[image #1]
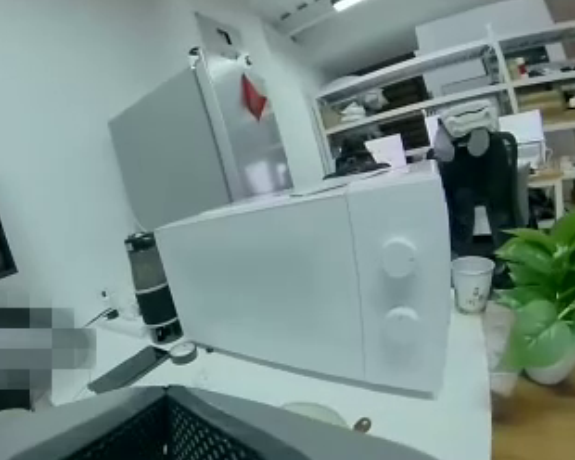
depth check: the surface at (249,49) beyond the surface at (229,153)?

Yes

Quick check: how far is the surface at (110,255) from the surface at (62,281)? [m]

Just about 0.239 meters.

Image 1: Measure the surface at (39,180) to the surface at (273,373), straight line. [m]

Roughly 1.020 meters in a straight line.

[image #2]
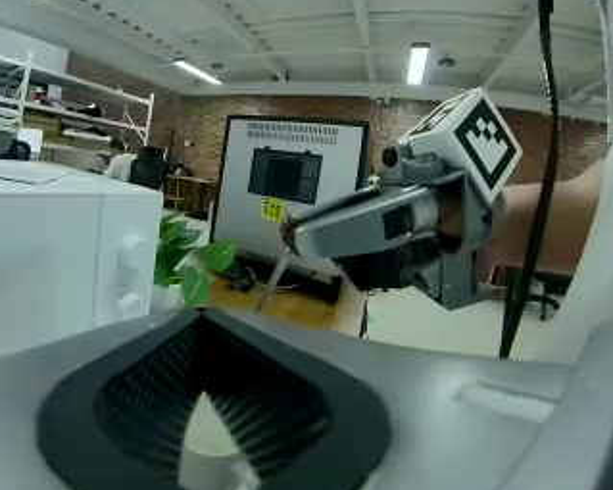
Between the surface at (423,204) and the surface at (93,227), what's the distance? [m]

About 0.292 meters apart.

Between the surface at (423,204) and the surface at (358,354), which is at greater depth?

Farther: the surface at (423,204)

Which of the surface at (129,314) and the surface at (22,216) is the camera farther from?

Farther: the surface at (129,314)

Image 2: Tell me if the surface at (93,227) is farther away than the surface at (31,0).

No

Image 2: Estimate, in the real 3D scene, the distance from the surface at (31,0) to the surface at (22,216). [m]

That's roughly 4.068 meters.

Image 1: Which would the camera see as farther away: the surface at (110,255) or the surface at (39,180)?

The surface at (110,255) is farther.

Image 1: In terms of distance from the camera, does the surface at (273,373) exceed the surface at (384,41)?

No

